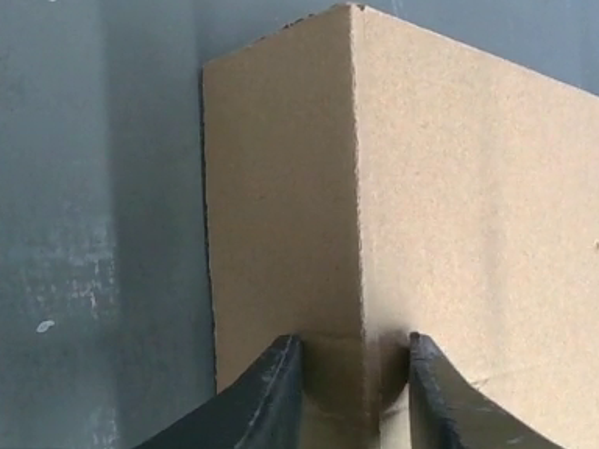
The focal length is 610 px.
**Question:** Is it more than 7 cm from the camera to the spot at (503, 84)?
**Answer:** yep

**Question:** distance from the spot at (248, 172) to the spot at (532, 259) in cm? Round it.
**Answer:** 9

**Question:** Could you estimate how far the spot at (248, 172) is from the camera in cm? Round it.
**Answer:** 16

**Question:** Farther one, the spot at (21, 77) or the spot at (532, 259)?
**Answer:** spot at (532, 259)

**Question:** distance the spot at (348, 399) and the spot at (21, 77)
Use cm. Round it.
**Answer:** 11

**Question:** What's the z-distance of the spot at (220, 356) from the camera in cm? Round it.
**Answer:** 17

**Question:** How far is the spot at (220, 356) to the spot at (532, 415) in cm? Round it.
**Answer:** 10

